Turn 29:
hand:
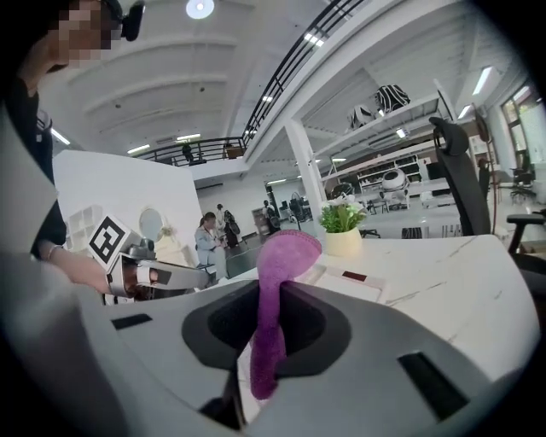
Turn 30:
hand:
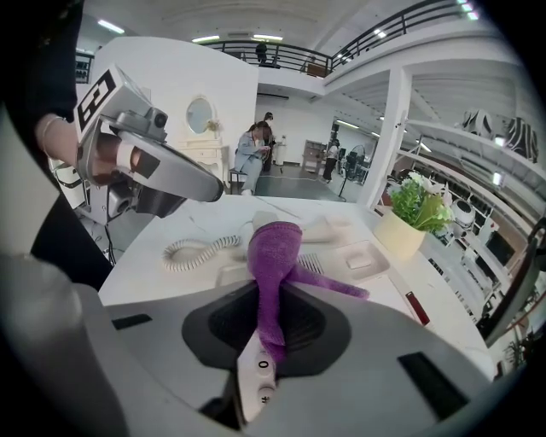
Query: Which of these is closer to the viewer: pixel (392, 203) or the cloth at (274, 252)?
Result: Checking pixel (392, 203) against the cloth at (274, 252), the one with less depth is the cloth at (274, 252).
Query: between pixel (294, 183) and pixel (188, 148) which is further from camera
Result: Ranking pixel (294, 183) and pixel (188, 148) by depth, the farther comes out as pixel (294, 183).
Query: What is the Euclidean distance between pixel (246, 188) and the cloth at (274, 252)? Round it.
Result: Pixel (246, 188) and the cloth at (274, 252) sit about 5 feet from each other.
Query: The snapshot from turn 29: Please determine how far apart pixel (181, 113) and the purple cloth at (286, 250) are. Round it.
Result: The Euclidean distance from pixel (181, 113) to the purple cloth at (286, 250) measures 23 feet.
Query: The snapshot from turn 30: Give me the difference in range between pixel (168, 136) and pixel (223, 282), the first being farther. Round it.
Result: Along the optical axis, pixel (168, 136) lies beyond pixel (223, 282) by 5 feet.
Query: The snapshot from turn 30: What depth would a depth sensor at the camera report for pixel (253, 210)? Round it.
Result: The camera's distance to pixel (253, 210) comes out to 1 foot.
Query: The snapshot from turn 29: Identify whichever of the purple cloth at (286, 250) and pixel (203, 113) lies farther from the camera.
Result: When the purple cloth at (286, 250) and pixel (203, 113) are compared by camera distance, the farther is pixel (203, 113).
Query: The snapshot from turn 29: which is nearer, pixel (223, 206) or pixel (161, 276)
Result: Comparing pixel (223, 206) with pixel (161, 276), the nearer to the camera is pixel (161, 276).
